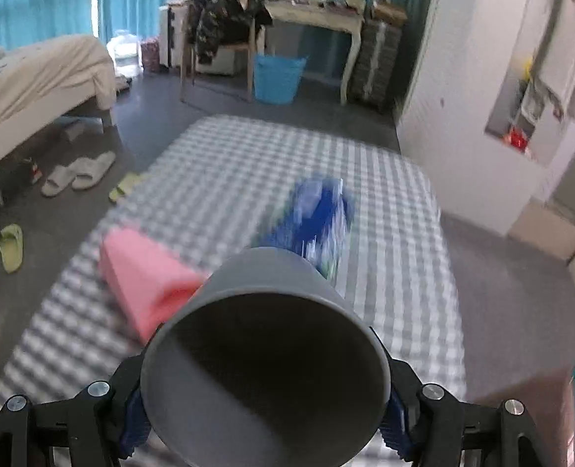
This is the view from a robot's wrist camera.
Prompt: Tell me how far into the scene the surface at (96, 370) sits, measured from the camera. Report lengths in cm. No need to be exact. Digits only.
Response: 19

Prompt: How far is the surface at (353, 125) away from the surface at (58, 252)? Report lengths in cm. No need to be exact. Digits only.
Response: 180

Prompt: Is the surface at (361, 154) nearer to the camera than the surface at (70, 47), or the other way round?
Response: surface at (361, 154)

Prompt: Who is nearer to the camera, the surface at (460, 223) or the surface at (58, 252)?
Response: surface at (58, 252)

Prompt: Depth-wise, which is further back, the surface at (353, 125) or the surface at (179, 219)?
Response: surface at (353, 125)

